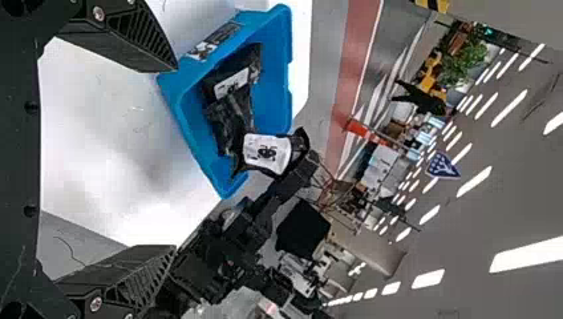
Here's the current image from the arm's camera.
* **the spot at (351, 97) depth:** 4.360 meters
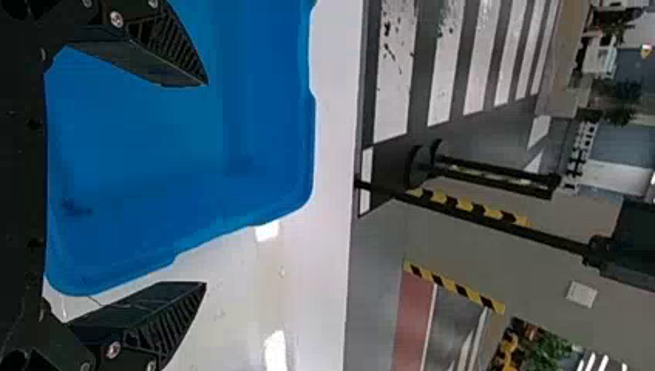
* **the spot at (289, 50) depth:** 0.323 meters
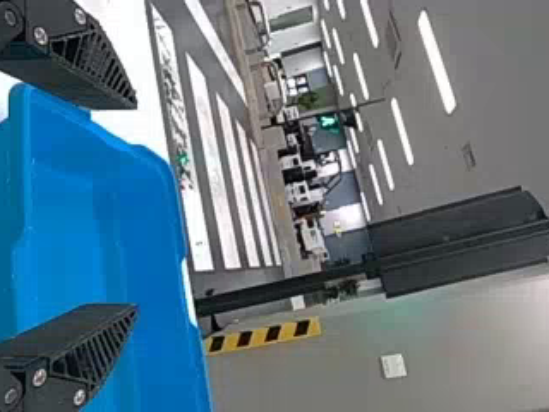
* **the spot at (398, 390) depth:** 2.167 meters
